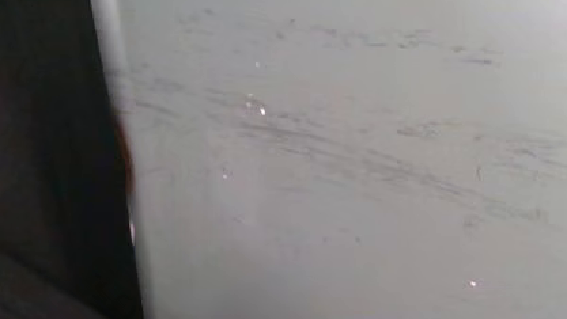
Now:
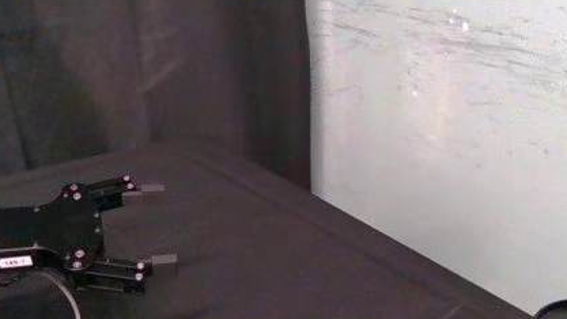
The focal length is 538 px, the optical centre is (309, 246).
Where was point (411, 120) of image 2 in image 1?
[225, 203]
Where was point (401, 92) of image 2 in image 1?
[211, 175]
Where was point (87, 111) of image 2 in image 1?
out of view
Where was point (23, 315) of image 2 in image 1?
out of view
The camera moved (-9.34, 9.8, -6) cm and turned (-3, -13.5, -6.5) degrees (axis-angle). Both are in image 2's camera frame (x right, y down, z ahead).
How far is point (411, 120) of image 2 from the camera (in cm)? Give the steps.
Match in image 1: (225, 203)
Lens distortion: small
Without the rotation = (225, 203) rotated by (3, 13.5, 6.5) degrees = (359, 173)
Shift in y = 173 - 120 = 53 px
Pixels from centre = 173 - 246 = -73 px
Depth = (focal length * move down - pixels from centre * move ahead) / shift = (538 * 9.8 - (-73) * (-6)) / 53 = (5272.4 - 438) / 53 = 4834.4 / 53 = 91.2 cm
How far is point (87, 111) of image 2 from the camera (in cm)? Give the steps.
Match in image 1: out of view, so can't triangulate
Depth by eye: about 79.7 cm
